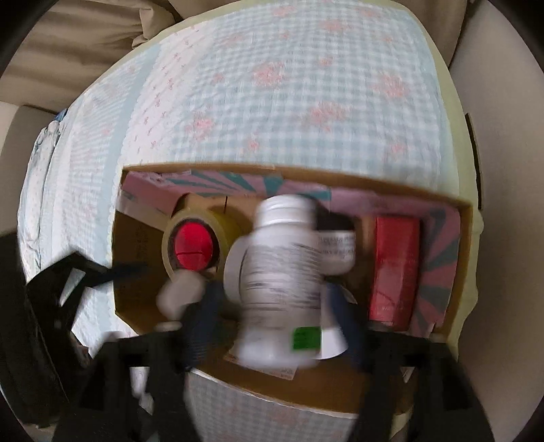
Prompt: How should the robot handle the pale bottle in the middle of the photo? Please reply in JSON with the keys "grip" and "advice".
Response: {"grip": "gentle but firm, around the sides", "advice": "Lift it straight up slowly so it doesn't knock the things around it."}

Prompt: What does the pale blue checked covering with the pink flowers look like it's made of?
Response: It seems to be made of fabric.

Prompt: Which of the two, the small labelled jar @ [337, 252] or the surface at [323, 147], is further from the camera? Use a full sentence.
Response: Out of the small labelled jar @ [337, 252] and the surface at [323, 147], the one further from the camera is the surface at [323, 147].

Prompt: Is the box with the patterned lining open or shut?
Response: The box is open, with its contents showing.

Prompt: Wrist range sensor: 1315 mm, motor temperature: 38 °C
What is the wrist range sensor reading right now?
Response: The wrist range sensor reads 1315 mm.

